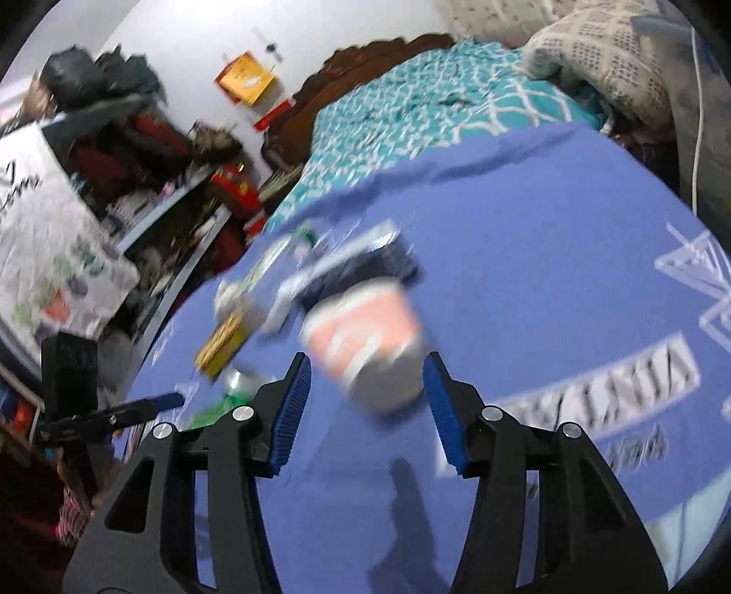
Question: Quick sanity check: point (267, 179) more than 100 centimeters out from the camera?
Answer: Yes.

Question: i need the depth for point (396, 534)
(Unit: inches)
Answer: 4.6 inches.

